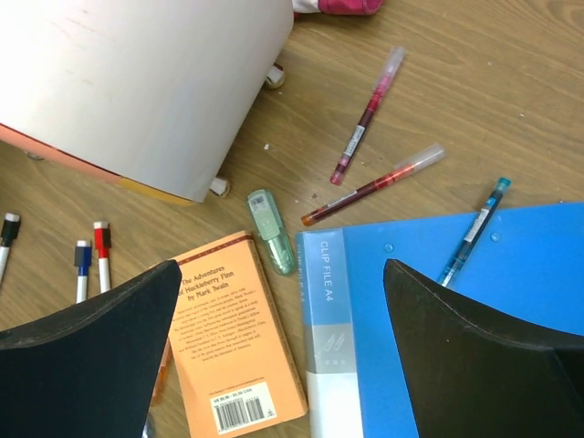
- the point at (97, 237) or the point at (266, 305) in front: The point at (266, 305)
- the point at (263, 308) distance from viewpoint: 13.0 inches
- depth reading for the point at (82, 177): 16.6 inches
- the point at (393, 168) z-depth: 13.0 inches
